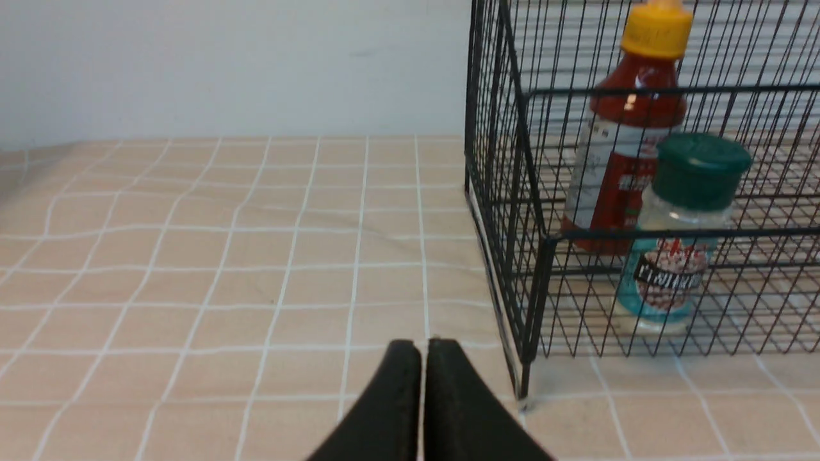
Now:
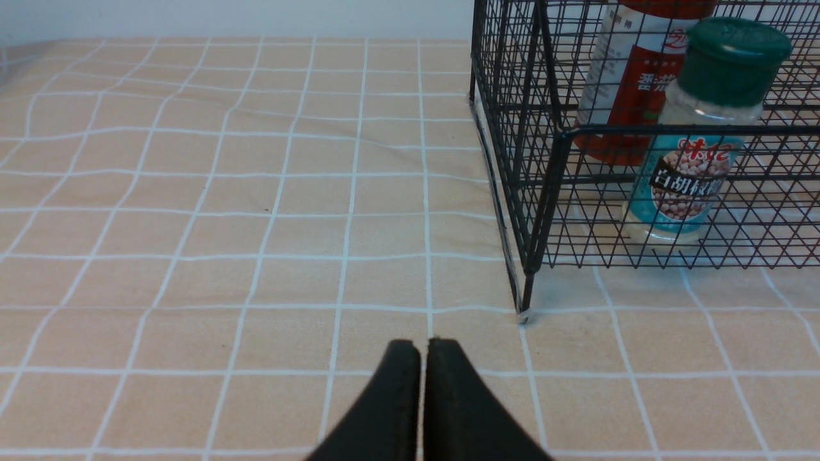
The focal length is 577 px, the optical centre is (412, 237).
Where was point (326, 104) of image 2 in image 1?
[329, 198]
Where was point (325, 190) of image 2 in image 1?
[328, 281]
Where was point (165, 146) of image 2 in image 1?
[177, 242]
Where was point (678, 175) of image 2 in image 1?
[659, 271]
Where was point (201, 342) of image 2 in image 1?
[208, 436]
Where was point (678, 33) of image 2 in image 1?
[652, 141]
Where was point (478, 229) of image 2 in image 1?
[475, 316]
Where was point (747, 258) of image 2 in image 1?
[734, 345]
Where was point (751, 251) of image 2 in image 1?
[736, 338]
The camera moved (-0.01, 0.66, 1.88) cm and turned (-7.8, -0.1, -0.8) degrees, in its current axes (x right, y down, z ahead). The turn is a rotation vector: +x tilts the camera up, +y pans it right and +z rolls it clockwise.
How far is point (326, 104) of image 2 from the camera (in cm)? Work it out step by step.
Match in image 1: (329, 198)
Lens distortion: small
With the camera's turn undone = (329, 198) rotated by (7.8, 0.1, 0.8) degrees = (330, 117)
Shift in y = 117 - 104 = 13 px
Pixels from centre = 117 - 237 = -120 px
Depth = (focal length * move down - pixels from centre * move ahead) / shift = (577 * 0.66 - (-120) * 1.88) / 13 = (380.82 - (-225.6)) / 13 = 606.42 / 13 = 46.6 cm
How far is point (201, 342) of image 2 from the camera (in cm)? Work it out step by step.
Match in image 1: (208, 436)
Lens distortion: small
With the camera's turn undone = (208, 436) rotated by (7.8, 0.1, 0.8) degrees = (214, 349)
Shift in x = 214 - 201 = 13 px
Pixels from centre = 214 - 412 = -198 px
Depth = (focal length * move right - pixels from centre * move ahead) / shift = (577 * (-0.01) - (-198) * 1.88) / 13 = (-5.77 - (-372.24)) / 13 = 366.47 / 13 = 28.2 cm
